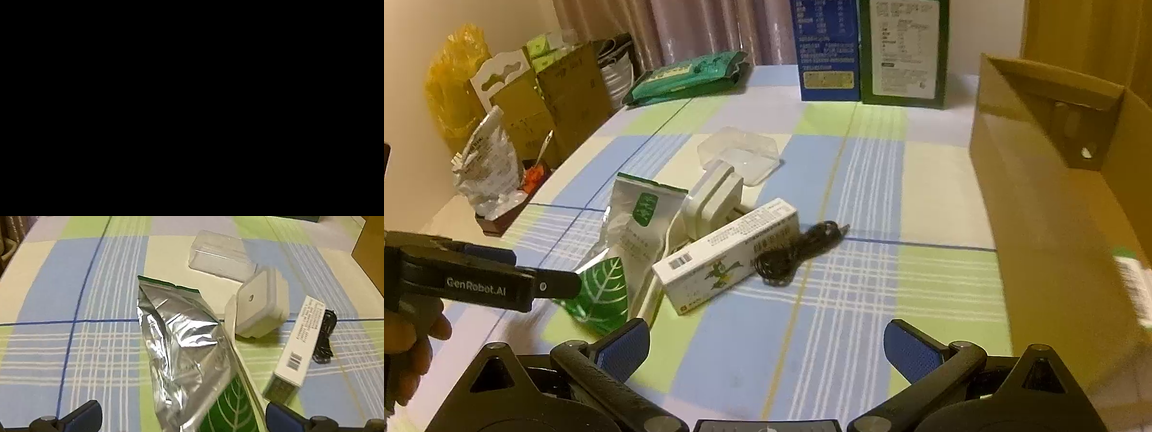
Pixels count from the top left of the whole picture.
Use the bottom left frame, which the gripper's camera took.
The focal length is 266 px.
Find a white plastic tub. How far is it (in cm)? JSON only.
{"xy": [258, 308], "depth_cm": 23.8}
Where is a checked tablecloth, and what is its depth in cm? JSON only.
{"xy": [52, 311], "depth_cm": 27.1}
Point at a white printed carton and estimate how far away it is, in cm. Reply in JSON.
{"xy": [297, 347], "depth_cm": 21.9}
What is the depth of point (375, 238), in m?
0.339
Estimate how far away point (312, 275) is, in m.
0.354
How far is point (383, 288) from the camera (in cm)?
34.2
